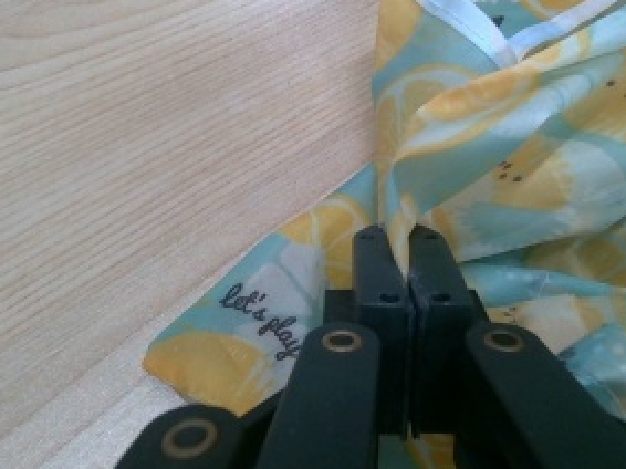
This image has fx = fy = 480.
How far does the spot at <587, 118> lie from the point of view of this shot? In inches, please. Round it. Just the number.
4
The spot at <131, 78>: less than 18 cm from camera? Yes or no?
yes
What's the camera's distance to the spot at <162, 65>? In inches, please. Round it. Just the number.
6
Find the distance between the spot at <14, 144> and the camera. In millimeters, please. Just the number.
139
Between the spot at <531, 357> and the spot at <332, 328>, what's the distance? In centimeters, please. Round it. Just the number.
3
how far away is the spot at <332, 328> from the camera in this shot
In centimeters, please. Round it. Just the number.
7
